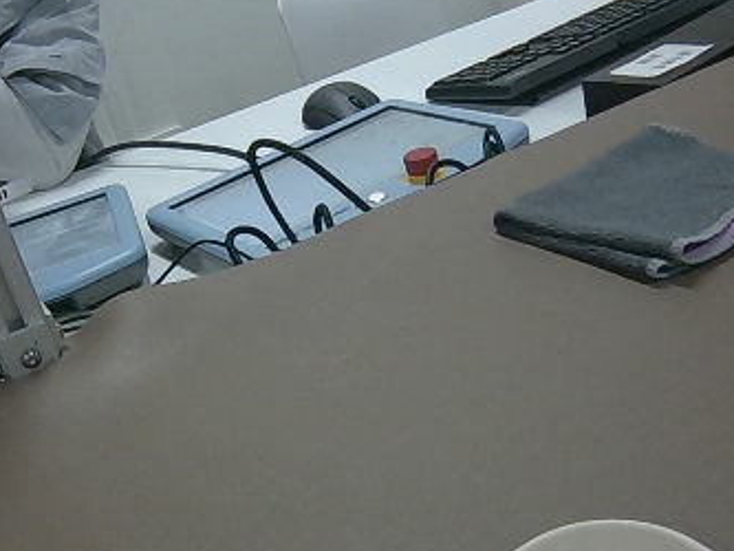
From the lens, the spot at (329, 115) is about 115.2 cm away.
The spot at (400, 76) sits 128.6 cm from the camera.
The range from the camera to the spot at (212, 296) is 55.8 cm.
